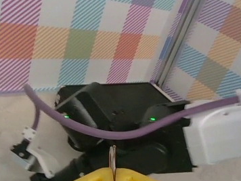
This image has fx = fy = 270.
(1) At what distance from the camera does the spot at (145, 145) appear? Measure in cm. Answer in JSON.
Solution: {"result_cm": 27.9}
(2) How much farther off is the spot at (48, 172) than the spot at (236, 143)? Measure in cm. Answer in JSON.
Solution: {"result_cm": 8.4}
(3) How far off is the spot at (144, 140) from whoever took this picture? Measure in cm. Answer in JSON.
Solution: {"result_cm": 28.6}
